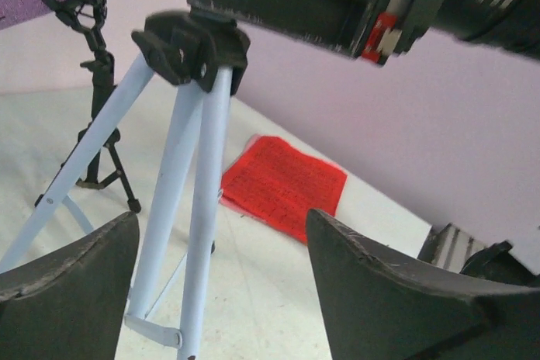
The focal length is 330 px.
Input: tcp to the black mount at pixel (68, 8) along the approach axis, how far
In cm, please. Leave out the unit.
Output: 25.0
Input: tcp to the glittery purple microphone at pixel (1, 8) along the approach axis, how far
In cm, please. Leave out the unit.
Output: 27.3
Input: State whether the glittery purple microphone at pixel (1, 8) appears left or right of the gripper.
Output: left
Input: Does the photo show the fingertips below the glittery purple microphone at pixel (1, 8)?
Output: yes
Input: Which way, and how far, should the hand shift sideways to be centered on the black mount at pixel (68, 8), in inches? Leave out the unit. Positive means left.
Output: 5.9
